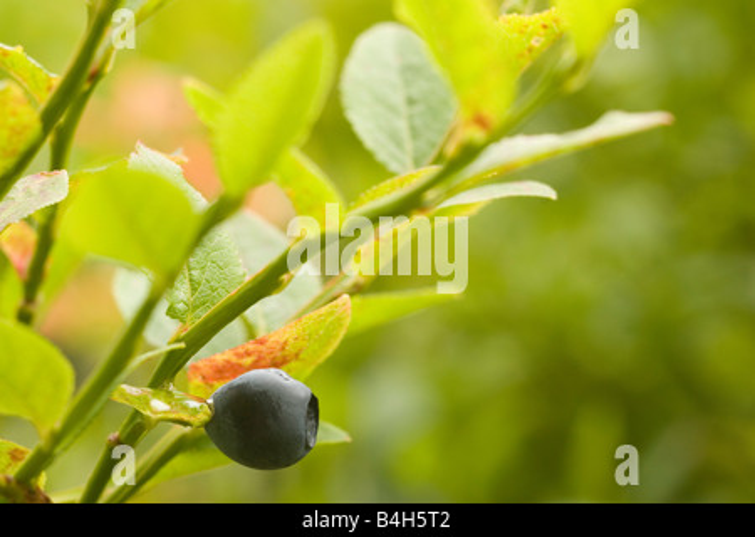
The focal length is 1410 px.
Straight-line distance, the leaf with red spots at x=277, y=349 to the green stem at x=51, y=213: 2 cm.
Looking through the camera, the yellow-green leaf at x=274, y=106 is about 9 cm away.
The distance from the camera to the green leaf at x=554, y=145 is 10 cm.
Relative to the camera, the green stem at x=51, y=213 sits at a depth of 11 cm.
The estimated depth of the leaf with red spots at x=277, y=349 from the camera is 11 cm.
